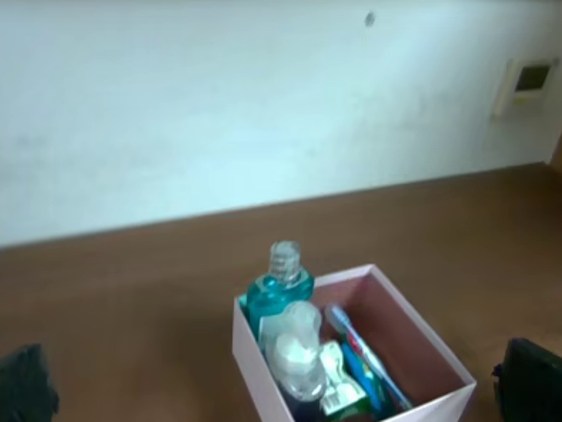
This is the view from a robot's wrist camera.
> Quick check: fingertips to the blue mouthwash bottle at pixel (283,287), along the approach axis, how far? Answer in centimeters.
33.2 cm
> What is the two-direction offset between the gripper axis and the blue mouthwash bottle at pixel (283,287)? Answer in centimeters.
right by 0.3 cm, then down by 22.6 cm
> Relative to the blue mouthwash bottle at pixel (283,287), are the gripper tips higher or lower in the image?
lower
